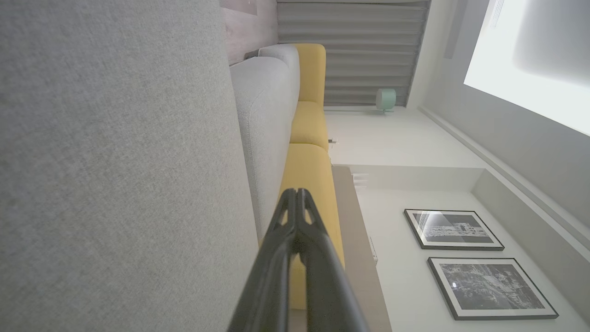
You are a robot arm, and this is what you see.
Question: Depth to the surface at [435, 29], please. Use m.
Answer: Depth: 3.032 metres.

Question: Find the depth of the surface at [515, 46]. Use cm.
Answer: 200.6 centimetres, roughly.

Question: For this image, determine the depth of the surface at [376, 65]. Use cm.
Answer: The surface at [376, 65] sits about 341.4 centimetres away.

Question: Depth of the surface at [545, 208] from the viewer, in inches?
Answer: That's 60.5 inches.

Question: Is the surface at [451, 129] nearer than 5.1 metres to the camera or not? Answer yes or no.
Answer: Yes

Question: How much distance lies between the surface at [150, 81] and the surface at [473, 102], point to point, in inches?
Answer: About 131.4 inches.

